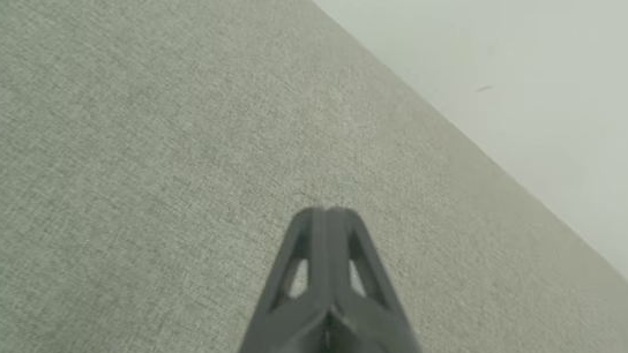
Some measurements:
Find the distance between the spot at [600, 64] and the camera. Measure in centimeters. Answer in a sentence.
From the viewpoint of this photo, the spot at [600, 64] is 64cm away.
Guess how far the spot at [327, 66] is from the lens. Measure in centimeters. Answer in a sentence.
The spot at [327, 66] appears at a camera distance of 36cm.
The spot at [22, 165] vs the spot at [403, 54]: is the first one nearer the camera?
Yes
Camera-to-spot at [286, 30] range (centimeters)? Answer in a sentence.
The distance between the camera and the spot at [286, 30] comes out to 35cm.
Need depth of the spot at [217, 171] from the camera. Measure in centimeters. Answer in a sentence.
The z-distance from the camera to the spot at [217, 171] is 23cm.
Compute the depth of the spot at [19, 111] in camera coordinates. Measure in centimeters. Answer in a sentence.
The photo places the spot at [19, 111] at a depth of 19cm.
